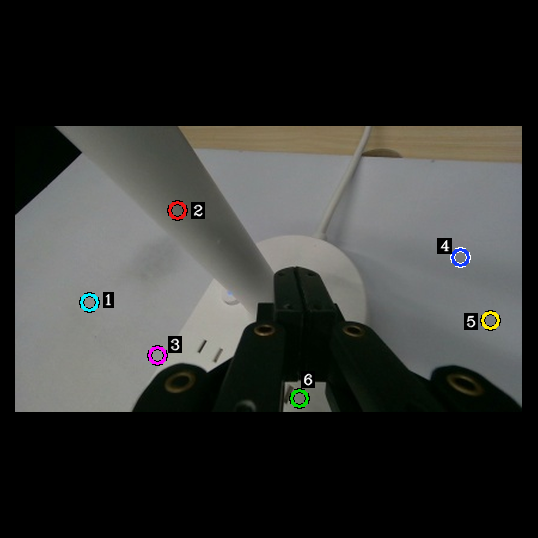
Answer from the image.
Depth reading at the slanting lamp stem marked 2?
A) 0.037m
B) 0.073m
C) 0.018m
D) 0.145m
B
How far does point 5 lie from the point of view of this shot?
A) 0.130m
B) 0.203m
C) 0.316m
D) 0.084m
A
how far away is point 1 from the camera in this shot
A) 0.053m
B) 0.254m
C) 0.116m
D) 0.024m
B
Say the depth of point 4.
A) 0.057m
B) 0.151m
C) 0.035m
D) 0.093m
B
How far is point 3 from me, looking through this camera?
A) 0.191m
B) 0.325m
A
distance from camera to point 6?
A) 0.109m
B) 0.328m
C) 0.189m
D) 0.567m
A
